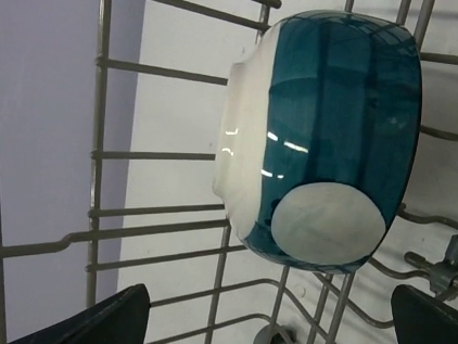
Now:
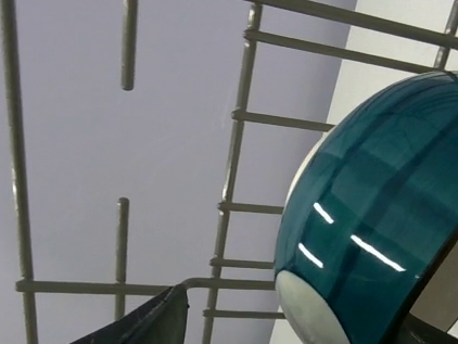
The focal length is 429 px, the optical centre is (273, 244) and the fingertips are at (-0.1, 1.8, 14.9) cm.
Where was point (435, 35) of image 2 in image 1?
out of view
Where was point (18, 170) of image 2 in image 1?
out of view
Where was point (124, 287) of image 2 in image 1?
[1, 250]
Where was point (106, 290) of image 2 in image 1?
out of view
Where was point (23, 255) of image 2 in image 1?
out of view
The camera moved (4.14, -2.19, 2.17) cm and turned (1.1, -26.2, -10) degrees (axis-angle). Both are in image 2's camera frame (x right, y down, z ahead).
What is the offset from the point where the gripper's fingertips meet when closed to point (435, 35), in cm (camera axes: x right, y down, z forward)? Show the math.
Match in image 1: out of view, so can't triangulate
Depth ≈ 16.6 cm
Right of the camera ≈ 6.4 cm
Down from the camera ≈ -8.2 cm
Offset = (right, down, depth) − fingertips = (6.4, -8.2, 16.6) − (-0.1, 1.8, 14.9) = (6.5, -10.0, 1.7) cm
Would the fingertips close on that exact spot? no
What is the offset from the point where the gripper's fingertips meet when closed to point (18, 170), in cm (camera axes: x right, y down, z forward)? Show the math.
Match in image 1: out of view, so can't triangulate
Depth ≈ 15.4 cm
Right of the camera ≈ -9.3 cm
Down from the camera ≈ -2.7 cm
Offset = (right, down, depth) − fingertips = (-9.3, -2.7, 15.4) − (-0.1, 1.8, 14.9) = (-9.2, -4.5, 0.5) cm
Would the fingertips close on that exact spot? no
